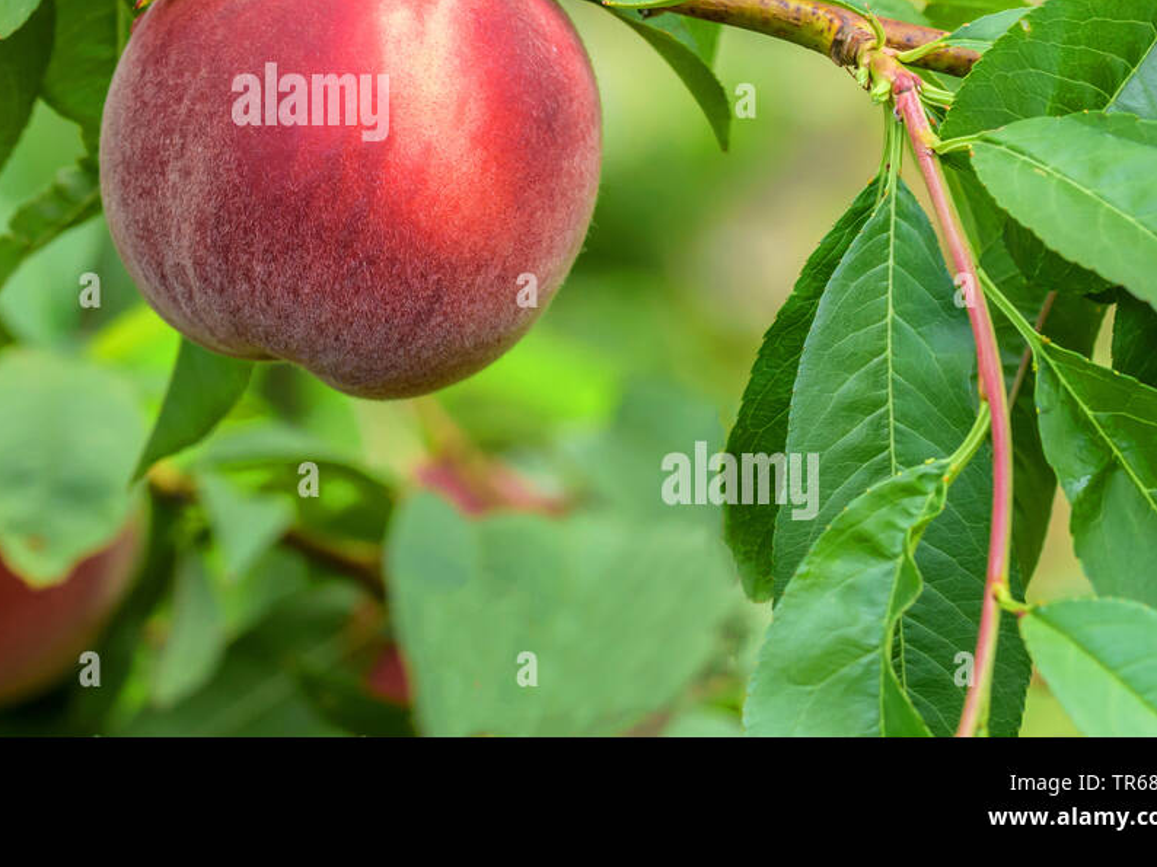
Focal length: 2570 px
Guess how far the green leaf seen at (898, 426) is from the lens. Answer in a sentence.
That's 0.371 m.
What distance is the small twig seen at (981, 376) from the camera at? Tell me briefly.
Estimated at 0.361 m.
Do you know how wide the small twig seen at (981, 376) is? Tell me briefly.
Close to 0.004 m.
